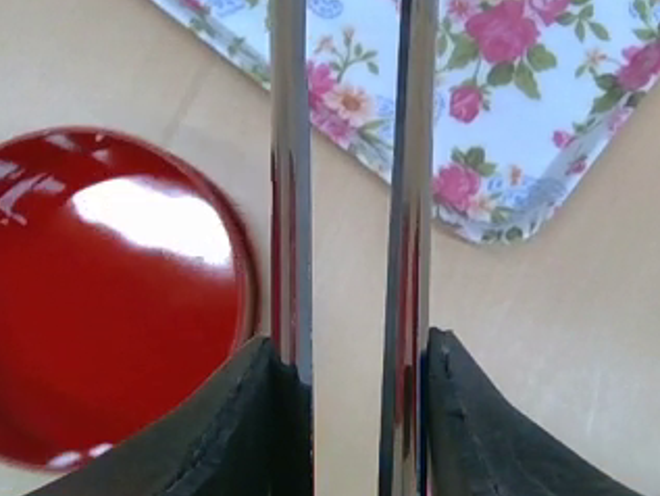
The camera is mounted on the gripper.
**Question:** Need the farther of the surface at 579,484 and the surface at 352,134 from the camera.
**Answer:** the surface at 352,134

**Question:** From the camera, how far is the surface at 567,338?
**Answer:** 0.287 metres

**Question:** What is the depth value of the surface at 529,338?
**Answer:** 0.288 metres

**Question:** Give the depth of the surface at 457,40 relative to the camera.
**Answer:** 0.298 metres

